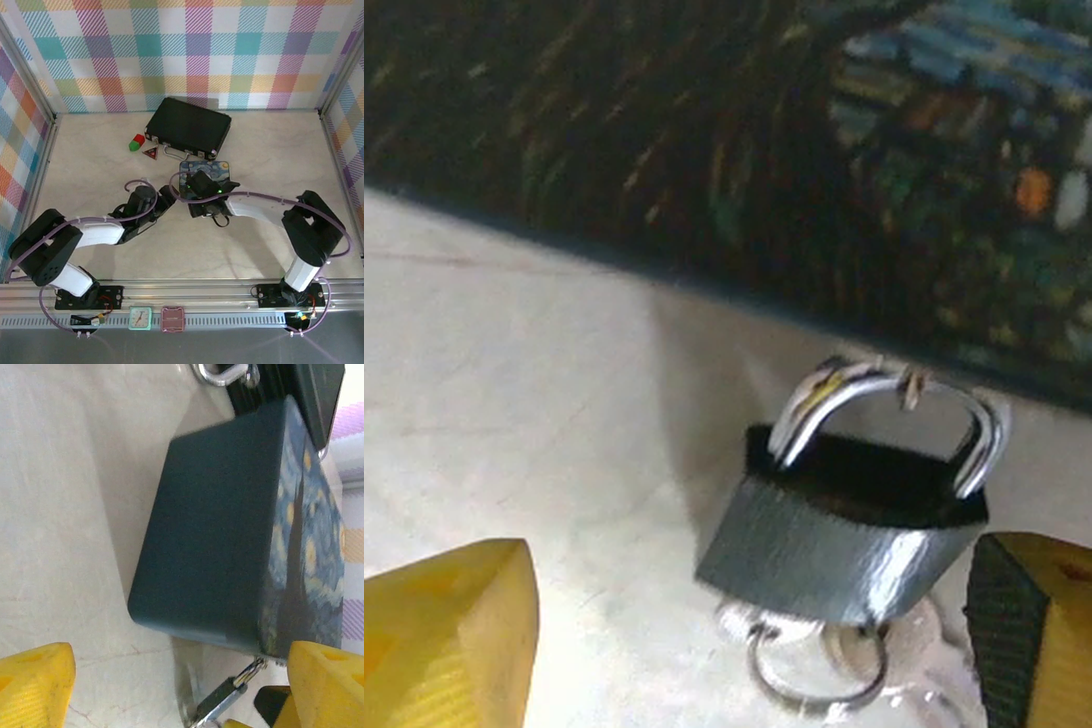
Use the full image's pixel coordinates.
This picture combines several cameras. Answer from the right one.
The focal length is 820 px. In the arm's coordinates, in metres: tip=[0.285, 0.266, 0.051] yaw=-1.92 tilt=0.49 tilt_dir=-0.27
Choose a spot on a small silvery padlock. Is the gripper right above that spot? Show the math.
Small silvery padlock: at (853, 533)
Where the gripper would land: (756, 555)
Offset right in the picture ≈ 0.012 m
Offset up in the picture ≈ 0.004 m
Picture right, in the arm's axes = (cos(yaw), sin(yaw)) = (cos(-1.92), sin(-1.92)) = (-0.342, -0.940)
Picture up, in the arm's axes = (-sin(yaw), cos(yaw)) = (0.940, -0.342)
Move = offset right × picture right + offset up × picture up = 0.012 × (-0.342, -0.940) + 0.004 × (0.940, -0.342) = (0.000, -0.013) m
Target = tip + move = (0.285, 0.266) + (0.000, -0.013) = (0.285, 0.253) m
Length of the move = √(0.000² + (-0.013)²) = 0.013 m
Lined up (within 0.02 m)? 0.013 < 0.02, so yes
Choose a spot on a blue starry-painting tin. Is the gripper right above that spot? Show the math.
Blue starry-painting tin: at (959, 84)
Where the gripper would land: (756, 555)
Offset right in the picture ≈ 0.016 m
Offset up in the picture ≈ 0.046 m
Picture right, in the arm's axes = (cos(yaw), sin(yaw)) = (cos(-1.92), sin(-1.92)) = (-0.342, -0.940)
Picture up, in the arm's axes = (-sin(yaw), cos(yaw)) = (0.940, -0.342)
Move = offset right × picture right + offset up × picture up = 0.016 × (-0.342, -0.940) + 0.046 × (0.940, -0.342) = (0.038, -0.031) m
Target = tip + move = (0.285, 0.266) + (0.038, -0.031) = (0.323, 0.235) m
Length of the move = √(0.038² + (-0.031)²) = 0.049 m
Lined up (within 0.02 m)? 0.049 ≥ 0.02, so no
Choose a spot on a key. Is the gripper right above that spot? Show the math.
Key: at (813, 666)
Where the gripper would land: (756, 555)
Offset right in the picture ≈ 0.008 m
Offset up in the picture ≈ -0.027 m
Picture right, in the arm's axes = (cos(yaw), sin(yaw)) = (cos(-1.92), sin(-1.92)) = (-0.342, -0.940)
Picture up, in the arm's axes = (-sin(yaw), cos(yaw)) = (0.940, -0.342)
Move = offset right × picture right + offset up × picture up = 0.008 × (-0.342, -0.940) + (-0.027) × (0.940, -0.342) = (-0.028, 0.002) m
Target = tip + move = (0.285, 0.266) + (-0.028, 0.002) = (0.257, 0.268) m
Length of the move = √((-0.028)² + 0.002²) = 0.028 m
Lined up (within 0.02 m)? 0.028 ≥ 0.02, so no
